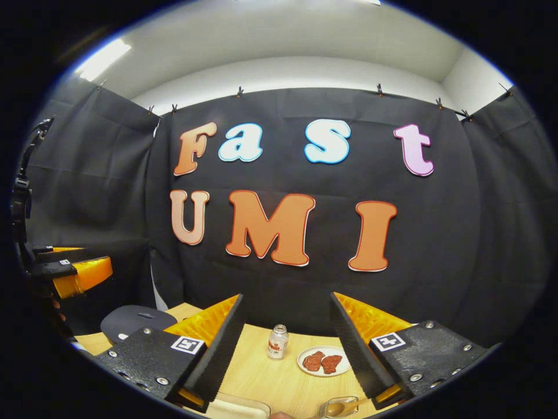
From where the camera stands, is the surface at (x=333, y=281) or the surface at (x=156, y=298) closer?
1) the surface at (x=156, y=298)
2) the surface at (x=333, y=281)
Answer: 2
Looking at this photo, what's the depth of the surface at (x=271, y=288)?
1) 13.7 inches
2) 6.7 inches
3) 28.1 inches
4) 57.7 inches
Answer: 3
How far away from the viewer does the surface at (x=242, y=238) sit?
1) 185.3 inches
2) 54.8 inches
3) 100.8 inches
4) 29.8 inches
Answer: 4
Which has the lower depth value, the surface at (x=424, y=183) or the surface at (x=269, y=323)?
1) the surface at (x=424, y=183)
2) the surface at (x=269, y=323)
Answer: 1
